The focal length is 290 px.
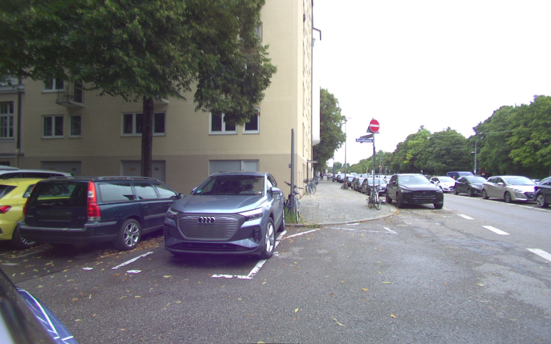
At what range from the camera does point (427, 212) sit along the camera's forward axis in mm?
11416

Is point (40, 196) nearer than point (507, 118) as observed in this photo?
Yes

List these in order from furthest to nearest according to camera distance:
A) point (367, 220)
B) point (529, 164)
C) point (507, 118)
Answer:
1. point (507, 118)
2. point (529, 164)
3. point (367, 220)

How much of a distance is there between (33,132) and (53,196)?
670 inches

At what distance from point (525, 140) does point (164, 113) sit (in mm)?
69124

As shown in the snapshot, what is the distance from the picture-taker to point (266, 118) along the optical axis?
15378 millimetres

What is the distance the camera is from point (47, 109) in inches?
699

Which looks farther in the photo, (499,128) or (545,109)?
(499,128)

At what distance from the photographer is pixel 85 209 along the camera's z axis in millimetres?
4950

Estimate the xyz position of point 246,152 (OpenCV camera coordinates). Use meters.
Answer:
(-1.34, -0.99, 15.54)

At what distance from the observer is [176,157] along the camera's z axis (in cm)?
1624

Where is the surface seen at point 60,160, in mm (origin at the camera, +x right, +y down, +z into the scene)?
(-12904, -599, 17559)

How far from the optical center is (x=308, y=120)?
28.9m

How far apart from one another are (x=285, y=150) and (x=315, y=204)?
3.47 m

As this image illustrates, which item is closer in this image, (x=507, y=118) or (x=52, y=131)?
(x=52, y=131)

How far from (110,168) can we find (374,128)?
14902 mm

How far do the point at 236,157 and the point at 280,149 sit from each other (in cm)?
246

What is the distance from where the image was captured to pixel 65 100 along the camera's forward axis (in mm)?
17576

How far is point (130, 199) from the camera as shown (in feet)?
19.3

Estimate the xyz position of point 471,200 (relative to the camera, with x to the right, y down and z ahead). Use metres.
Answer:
(11.89, 1.68, 16.99)

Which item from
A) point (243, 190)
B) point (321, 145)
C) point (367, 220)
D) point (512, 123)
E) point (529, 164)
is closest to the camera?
point (243, 190)

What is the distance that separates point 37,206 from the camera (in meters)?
5.11

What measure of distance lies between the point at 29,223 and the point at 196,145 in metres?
11.2
